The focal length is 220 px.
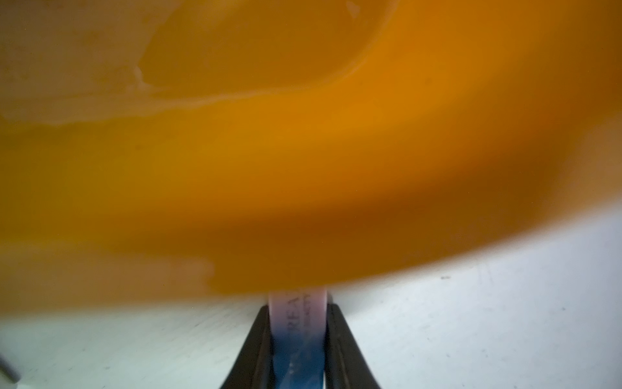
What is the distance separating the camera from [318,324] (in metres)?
0.07

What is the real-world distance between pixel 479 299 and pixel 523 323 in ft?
0.08

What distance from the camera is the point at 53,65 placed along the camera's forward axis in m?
0.06

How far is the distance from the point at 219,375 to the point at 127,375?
0.136 ft

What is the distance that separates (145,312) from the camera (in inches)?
3.31

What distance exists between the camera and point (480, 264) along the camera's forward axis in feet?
0.26

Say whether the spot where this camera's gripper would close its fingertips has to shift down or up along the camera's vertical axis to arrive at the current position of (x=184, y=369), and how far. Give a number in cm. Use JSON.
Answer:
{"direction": "down", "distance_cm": 2.2}

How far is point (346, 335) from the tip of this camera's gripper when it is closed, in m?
0.03

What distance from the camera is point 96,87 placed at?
6.4cm

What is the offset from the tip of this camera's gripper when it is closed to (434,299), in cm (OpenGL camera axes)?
(4.9, 1.2, 1.2)

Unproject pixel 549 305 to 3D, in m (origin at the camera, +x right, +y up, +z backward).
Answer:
(0.094, -0.041, -0.085)

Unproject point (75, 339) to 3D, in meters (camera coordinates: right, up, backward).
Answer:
(-0.096, -0.057, -0.090)

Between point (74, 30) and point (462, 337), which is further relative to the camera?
point (462, 337)

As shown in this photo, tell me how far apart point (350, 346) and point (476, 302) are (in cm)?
5.4

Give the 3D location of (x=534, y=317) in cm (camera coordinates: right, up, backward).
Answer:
(9.0, -4.7, -8.6)

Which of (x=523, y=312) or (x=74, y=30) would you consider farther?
(x=523, y=312)

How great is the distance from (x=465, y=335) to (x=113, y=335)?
0.14 m

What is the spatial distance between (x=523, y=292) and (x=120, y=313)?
6.08 inches

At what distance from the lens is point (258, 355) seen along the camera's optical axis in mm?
66

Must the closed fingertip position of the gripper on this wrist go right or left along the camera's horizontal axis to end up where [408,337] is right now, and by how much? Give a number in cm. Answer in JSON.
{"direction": "right", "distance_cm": 4.1}

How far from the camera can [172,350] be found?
0.09 meters

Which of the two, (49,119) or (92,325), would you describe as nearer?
(49,119)

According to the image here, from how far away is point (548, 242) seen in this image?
3.08 inches

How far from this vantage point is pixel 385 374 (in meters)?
0.10

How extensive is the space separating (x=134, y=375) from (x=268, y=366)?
75 millimetres
